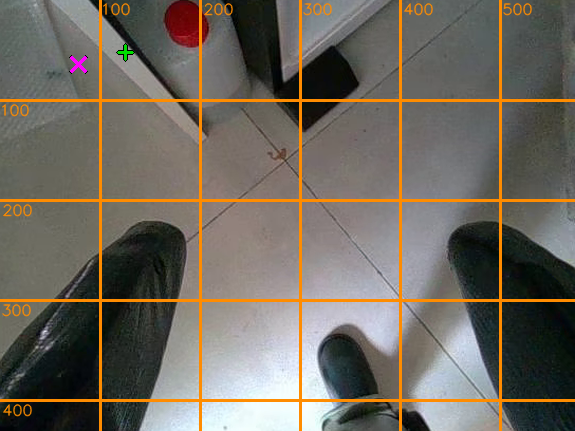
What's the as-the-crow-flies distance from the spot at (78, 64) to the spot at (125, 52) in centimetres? From the spot at (78, 64) to the spot at (125, 52) it is 36.6 centimetres.
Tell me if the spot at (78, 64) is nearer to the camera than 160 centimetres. yes
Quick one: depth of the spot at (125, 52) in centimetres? The spot at (125, 52) has a depth from the camera of 36.9 centimetres.
